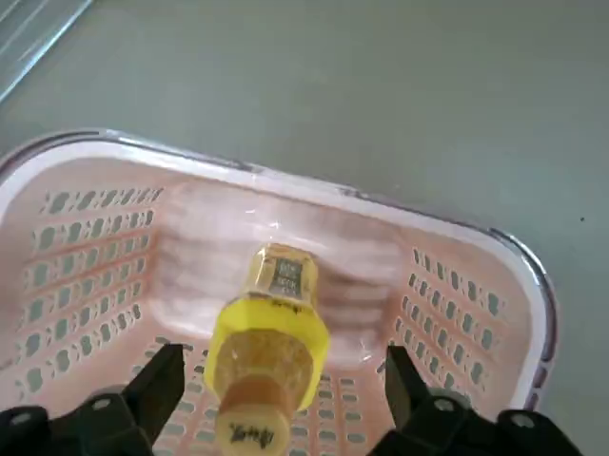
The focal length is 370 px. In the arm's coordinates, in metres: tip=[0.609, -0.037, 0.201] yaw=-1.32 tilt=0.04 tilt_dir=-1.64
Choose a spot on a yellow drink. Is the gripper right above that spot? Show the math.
Yellow drink: pixel (266, 347)
Spot straight below the gripper: (287, 331)
Offset right in the image ≈ -0.009 m
Offset up in the image ≈ -0.005 m
Image right, in the arm's axes = (cos(yaw), sin(yaw)) = (cos(-1.32), sin(-1.32)) = (0.248, -0.969)
Image up, in the arm's axes = (-sin(yaw), cos(yaw)) = (0.969, 0.248)
Move = offset right × image right + offset up × image up = -0.009 × (0.248, -0.969) + (-0.005) × (0.969, 0.248) = (-0.007, 0.007) m
New position = tip + move = (0.609, -0.037) + (-0.007, 0.007) = (0.602, -0.030) m
Length of the move = √((-0.007)² + 0.007²) = 0.010 m
Lined up (within 0.02 m)? 0.010 < 0.02, so yes
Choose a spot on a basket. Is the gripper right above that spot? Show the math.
Basket: pixel (476, 275)
Spot straight below the gripper: (287, 331)
Offset right in the image ≈ 0.112 m
Offset up in the image ≈ 0.015 m
Image right, in the arm's axes = (cos(yaw), sin(yaw)) = (cos(-1.32), sin(-1.32)) = (0.248, -0.969)
Image up, in the arm's axes = (-sin(yaw), cos(yaw)) = (0.969, 0.248)
Move = offset right × image right + offset up × image up = 0.112 × (0.248, -0.969) + 0.015 × (0.969, 0.248) = (0.042, -0.105) m
New position = tip + move = (0.609, -0.037) + (0.042, -0.105) = (0.651, -0.142) m
Length of the move = √(0.042² + (-0.105)²) = 0.113 m
Lined up (within 0.02 m)? 0.113 ≥ 0.02, so no
